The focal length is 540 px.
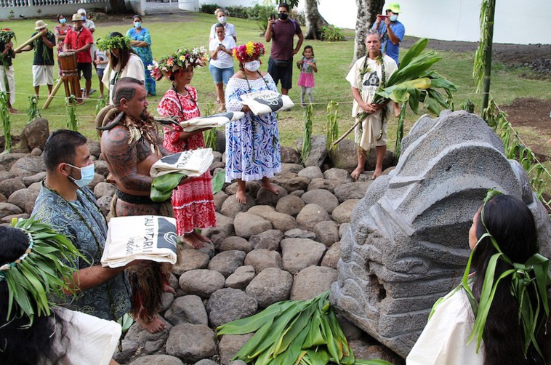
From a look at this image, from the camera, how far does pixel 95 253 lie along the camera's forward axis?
3.07m

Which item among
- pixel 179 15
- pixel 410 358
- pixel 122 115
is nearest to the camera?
pixel 410 358

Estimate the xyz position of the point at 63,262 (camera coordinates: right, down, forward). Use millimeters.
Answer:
(-1049, 398, 2686)

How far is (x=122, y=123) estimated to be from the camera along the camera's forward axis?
3.85 m

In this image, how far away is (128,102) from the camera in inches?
153

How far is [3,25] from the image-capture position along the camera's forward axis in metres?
20.1

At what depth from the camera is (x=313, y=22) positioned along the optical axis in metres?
17.8

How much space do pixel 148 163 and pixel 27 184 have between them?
3.31 metres

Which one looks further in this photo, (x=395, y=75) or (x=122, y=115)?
(x=395, y=75)

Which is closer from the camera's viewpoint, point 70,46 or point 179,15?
point 70,46

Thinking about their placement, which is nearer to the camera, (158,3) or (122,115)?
(122,115)

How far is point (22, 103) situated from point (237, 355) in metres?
8.78

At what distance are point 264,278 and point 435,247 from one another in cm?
165

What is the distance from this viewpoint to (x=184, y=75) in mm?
4836

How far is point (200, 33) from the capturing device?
1858 cm

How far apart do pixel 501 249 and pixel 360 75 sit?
445 cm

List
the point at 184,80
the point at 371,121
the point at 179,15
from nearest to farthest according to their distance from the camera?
1. the point at 184,80
2. the point at 371,121
3. the point at 179,15

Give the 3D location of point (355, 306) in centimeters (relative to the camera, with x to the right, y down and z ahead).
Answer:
(53, 83, 363)

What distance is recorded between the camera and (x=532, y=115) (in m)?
9.10

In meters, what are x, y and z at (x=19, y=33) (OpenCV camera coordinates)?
(-8.58, -4.99, 18.22)

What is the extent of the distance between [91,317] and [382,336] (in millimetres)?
1855

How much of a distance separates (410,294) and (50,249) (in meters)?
2.12

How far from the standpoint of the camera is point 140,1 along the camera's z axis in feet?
76.1
